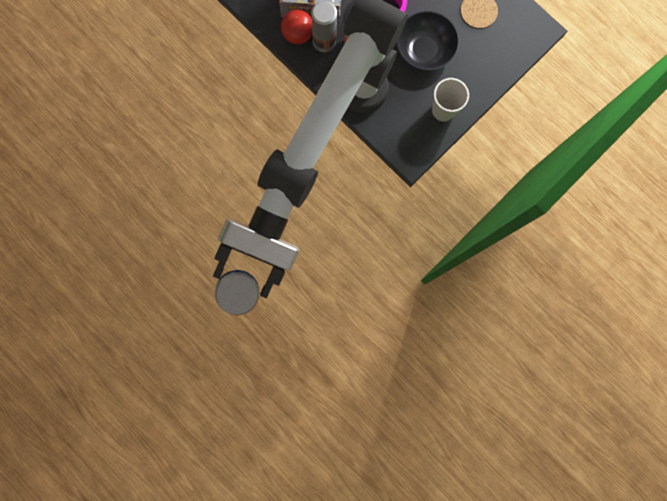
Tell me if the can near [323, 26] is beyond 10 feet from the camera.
No
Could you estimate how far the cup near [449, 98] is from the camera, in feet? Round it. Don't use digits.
Five feet
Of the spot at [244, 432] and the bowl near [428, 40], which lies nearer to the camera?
The bowl near [428, 40]
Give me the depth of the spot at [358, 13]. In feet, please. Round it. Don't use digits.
Four feet
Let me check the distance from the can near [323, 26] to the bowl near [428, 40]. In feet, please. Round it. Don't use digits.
One foot
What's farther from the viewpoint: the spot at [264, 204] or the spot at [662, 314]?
The spot at [662, 314]
